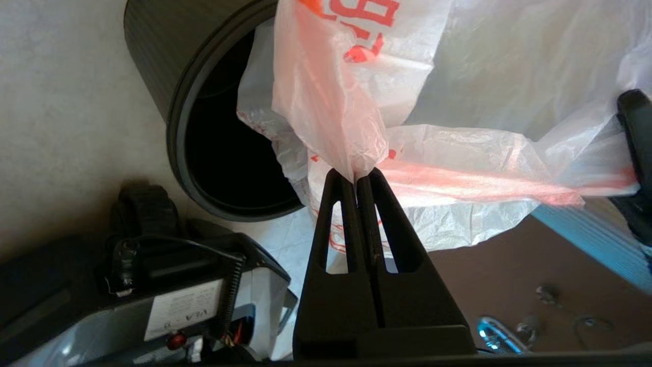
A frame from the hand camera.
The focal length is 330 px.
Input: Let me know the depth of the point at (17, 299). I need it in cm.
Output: 36.6 cm
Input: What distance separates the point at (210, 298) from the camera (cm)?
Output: 44.9 cm
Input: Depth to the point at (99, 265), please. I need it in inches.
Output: 15.4 in
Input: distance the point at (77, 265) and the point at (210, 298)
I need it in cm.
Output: 16.1 cm
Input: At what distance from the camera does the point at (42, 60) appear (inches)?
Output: 15.2 in
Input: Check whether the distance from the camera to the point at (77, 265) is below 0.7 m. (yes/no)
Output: yes
